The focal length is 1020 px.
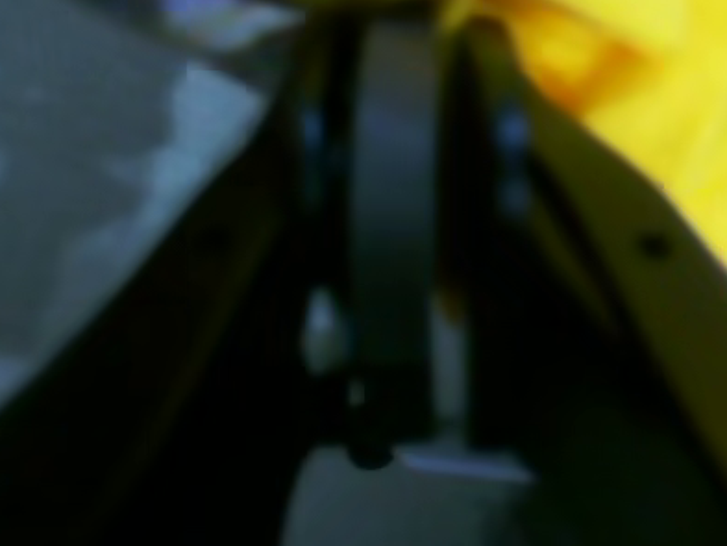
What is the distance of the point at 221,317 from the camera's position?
77mm

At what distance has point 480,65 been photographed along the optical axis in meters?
0.10

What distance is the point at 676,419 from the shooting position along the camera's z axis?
0.07 meters

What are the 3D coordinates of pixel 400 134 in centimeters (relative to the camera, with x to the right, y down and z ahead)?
(0.3, -1.3, 9.1)

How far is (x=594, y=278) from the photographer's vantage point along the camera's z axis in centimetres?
7.9

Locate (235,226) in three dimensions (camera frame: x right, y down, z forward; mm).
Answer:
(-11, -4, 86)

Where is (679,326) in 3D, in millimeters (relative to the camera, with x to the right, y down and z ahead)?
(23, 4, 72)

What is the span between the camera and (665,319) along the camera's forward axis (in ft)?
0.24

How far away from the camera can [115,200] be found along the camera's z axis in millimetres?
919

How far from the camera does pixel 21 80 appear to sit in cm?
83.3

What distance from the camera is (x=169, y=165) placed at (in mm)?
924

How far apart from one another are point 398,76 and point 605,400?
3.6 cm

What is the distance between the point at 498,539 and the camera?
4.411ft
